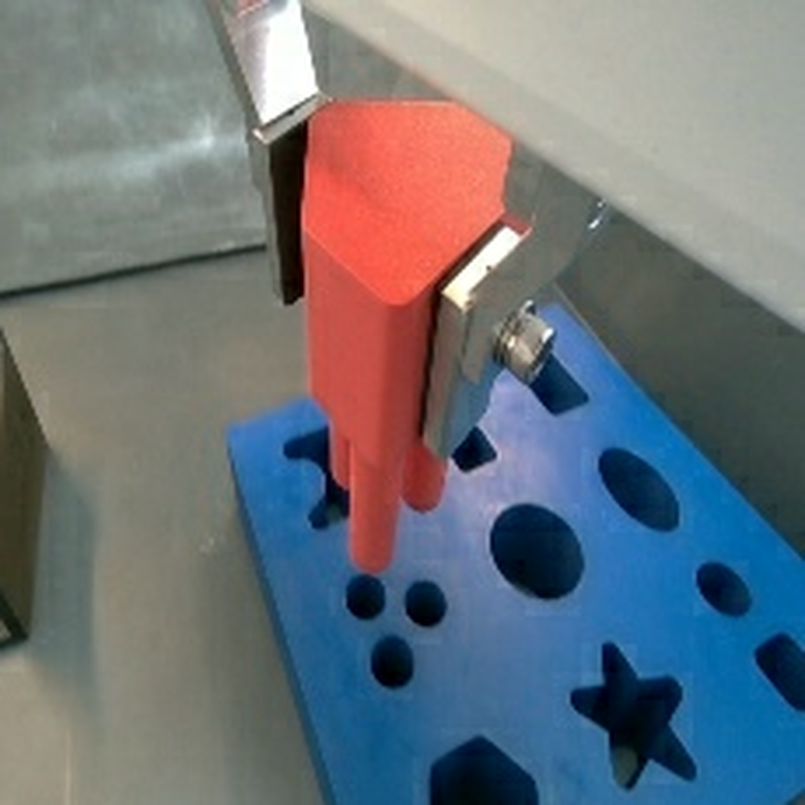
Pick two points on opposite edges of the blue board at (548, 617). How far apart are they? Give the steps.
True span ≈ 23.5 cm
Endpoints: (294, 692), (788, 548)
Apparent span = √((788 - 294)² + (692 - 548)²) = 515 px
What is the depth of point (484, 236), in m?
0.120
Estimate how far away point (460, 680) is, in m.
0.221
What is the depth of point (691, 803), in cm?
19.5
